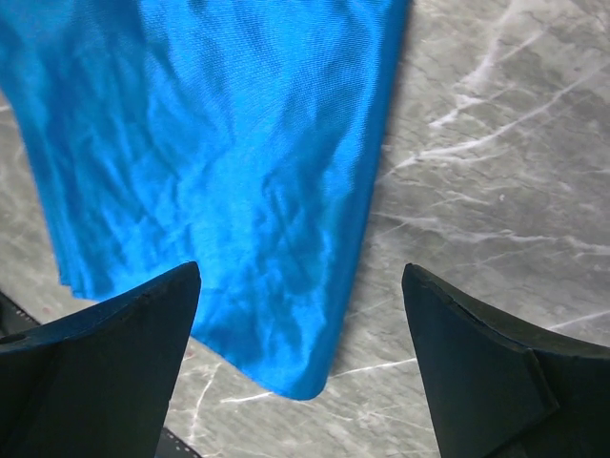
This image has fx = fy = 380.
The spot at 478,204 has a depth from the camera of 17.1 cm.
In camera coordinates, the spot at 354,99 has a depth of 16.8 cm.
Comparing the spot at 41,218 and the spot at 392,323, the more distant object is the spot at 41,218.
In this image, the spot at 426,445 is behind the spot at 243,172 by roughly 4.0 cm.
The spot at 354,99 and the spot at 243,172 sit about 7.5 cm from each other.
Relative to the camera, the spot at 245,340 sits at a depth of 24.7 cm.
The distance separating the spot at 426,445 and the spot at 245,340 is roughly 14.0 cm.
